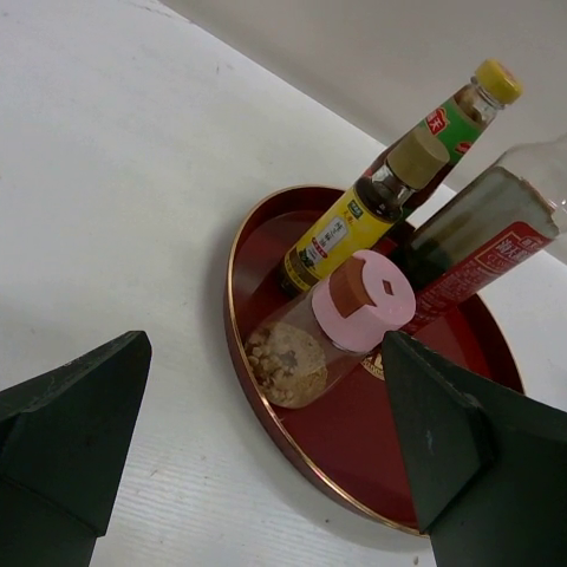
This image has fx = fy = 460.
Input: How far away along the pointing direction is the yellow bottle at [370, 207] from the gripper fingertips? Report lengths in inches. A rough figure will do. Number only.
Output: 6
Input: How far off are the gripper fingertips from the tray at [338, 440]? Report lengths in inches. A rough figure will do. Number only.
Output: 7
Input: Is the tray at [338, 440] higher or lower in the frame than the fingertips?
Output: lower
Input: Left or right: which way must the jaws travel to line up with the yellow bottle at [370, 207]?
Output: right
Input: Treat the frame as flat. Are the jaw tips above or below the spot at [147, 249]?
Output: below
